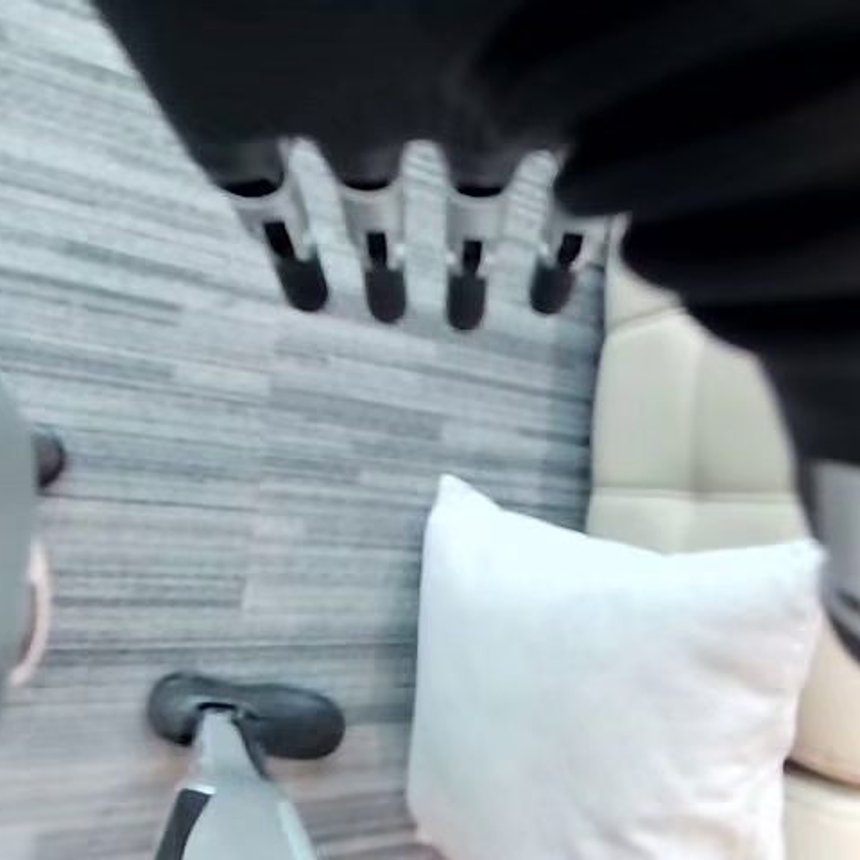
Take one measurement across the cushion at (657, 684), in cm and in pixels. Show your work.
True span ≈ 33.5 cm
Opposite edges: (419, 666), (796, 695)
Span in the image = √((796 - 419)² + (695 - 666)²) = 378 px
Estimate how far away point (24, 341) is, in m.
0.491
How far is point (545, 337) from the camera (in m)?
0.711
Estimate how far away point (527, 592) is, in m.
0.454
